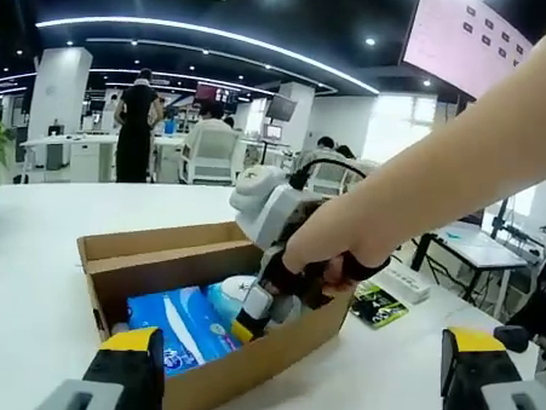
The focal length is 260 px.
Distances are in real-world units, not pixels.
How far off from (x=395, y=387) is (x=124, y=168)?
2.813 meters

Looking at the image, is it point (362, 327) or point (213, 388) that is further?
point (362, 327)

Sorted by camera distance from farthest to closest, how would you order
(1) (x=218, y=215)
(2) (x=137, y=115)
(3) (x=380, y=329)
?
1. (2) (x=137, y=115)
2. (1) (x=218, y=215)
3. (3) (x=380, y=329)

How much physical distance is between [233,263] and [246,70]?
6.261 m

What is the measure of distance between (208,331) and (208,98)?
130.36 inches

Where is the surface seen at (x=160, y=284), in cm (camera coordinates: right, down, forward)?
(-14.2, 9.6, 28.4)

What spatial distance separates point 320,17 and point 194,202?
3.420m

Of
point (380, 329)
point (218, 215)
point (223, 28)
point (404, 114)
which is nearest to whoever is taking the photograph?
point (380, 329)

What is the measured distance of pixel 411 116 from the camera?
14.438ft

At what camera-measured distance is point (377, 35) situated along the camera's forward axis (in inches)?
115.08

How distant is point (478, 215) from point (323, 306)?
2.572 ft

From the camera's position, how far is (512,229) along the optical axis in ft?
3.122

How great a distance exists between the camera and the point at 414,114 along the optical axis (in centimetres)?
433.7

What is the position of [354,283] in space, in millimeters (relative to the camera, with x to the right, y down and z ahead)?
(78, 76, 231)

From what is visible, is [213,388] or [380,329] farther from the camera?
[380,329]

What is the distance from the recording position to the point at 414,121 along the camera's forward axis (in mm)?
4352

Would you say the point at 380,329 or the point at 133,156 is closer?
the point at 380,329

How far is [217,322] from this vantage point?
0.248 metres

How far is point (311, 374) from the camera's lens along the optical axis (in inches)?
9.87

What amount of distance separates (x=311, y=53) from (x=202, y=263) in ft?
15.690

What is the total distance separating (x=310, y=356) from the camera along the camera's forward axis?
11.07 inches

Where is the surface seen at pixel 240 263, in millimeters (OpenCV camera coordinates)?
(-48, 83, 361)

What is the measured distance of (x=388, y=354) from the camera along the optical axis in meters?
0.287
